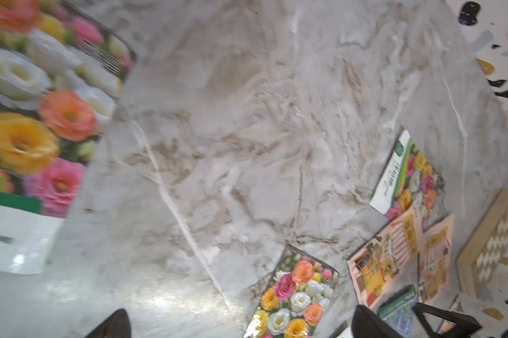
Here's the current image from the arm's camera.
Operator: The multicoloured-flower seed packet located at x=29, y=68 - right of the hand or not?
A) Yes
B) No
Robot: B
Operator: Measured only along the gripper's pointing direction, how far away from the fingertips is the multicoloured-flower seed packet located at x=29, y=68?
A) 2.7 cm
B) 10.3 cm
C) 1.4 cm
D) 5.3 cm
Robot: B
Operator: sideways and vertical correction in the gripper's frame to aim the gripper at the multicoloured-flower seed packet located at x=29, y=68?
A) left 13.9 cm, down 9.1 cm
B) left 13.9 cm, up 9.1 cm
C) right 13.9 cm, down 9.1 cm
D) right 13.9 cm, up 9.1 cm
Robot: B
